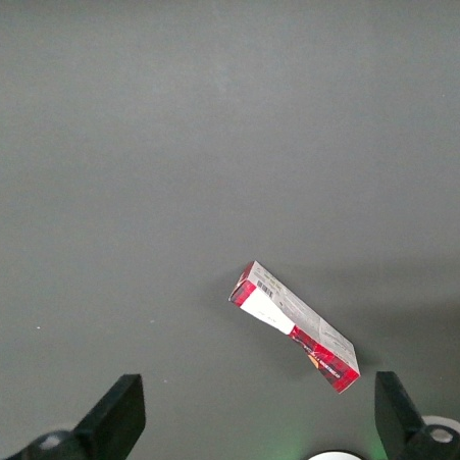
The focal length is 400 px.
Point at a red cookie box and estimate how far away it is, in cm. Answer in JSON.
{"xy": [294, 326], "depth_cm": 53.2}
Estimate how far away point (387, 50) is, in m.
0.532
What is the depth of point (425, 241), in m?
0.596
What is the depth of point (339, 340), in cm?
60.2
